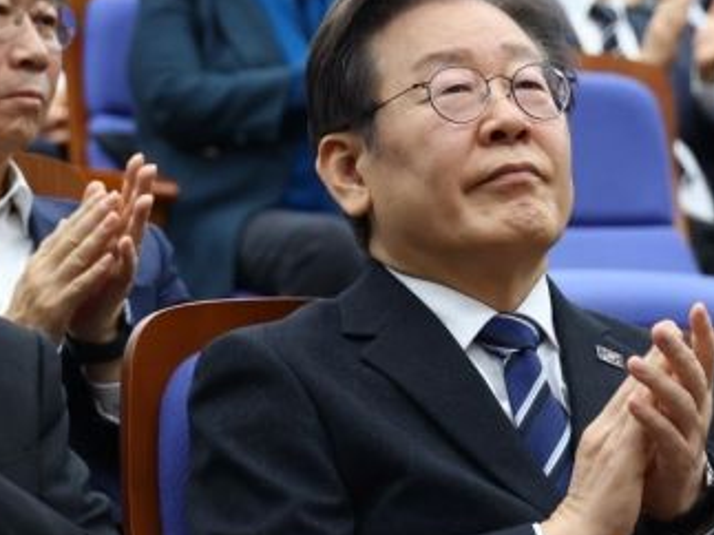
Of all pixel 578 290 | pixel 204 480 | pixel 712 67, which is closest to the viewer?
pixel 204 480

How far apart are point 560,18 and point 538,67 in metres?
0.23

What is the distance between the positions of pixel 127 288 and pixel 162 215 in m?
2.82

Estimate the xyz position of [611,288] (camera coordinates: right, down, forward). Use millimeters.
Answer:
(330, 27, 7088)

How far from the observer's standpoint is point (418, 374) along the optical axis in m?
4.34

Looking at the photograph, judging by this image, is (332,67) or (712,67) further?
(712,67)

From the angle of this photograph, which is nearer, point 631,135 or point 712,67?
point 631,135

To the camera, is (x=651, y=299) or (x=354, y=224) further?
(x=651, y=299)

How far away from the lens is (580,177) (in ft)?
26.1

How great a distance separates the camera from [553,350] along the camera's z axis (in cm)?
454

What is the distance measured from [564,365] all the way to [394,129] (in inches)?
10.0

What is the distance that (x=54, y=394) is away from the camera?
13.6 feet

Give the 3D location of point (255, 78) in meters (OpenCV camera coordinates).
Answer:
(-0.16, -0.29, 8.38)

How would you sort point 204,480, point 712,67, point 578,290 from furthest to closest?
point 712,67, point 578,290, point 204,480

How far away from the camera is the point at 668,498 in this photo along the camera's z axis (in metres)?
4.15

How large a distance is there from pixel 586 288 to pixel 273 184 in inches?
58.2

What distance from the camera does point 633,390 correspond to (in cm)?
409

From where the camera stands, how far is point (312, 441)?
4220 mm

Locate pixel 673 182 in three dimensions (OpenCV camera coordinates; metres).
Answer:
(0.47, -0.13, 8.17)

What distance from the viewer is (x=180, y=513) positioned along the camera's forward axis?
14.4 feet

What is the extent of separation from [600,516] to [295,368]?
35 centimetres

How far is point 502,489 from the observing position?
426cm

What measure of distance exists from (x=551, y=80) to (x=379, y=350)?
0.37 meters
